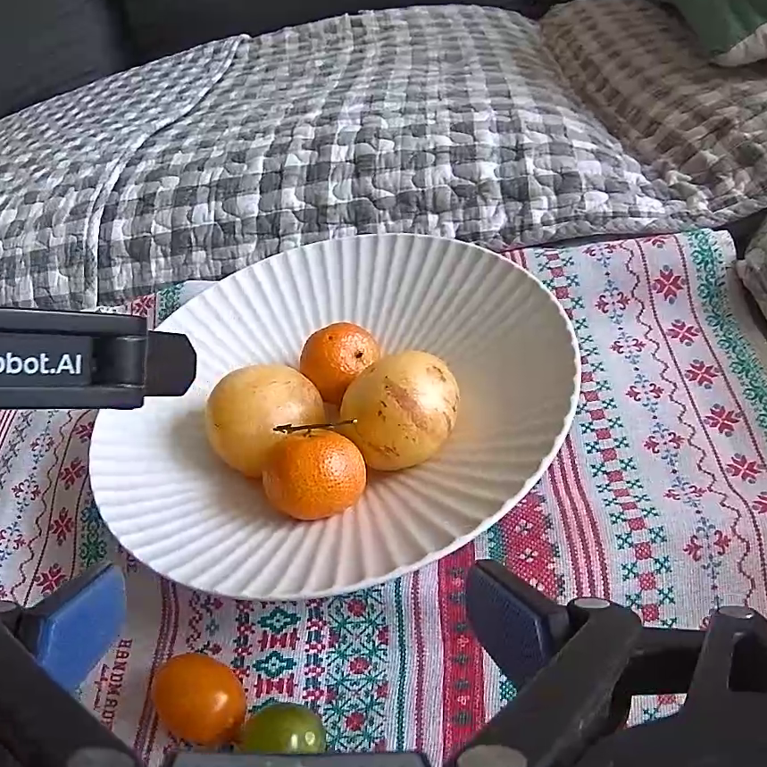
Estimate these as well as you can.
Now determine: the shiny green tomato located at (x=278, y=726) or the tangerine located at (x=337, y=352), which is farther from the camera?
tangerine

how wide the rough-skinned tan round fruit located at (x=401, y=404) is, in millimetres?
46

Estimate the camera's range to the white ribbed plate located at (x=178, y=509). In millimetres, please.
266

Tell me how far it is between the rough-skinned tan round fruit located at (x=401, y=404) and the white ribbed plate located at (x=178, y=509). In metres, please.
0.10

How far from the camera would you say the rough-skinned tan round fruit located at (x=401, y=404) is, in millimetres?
244

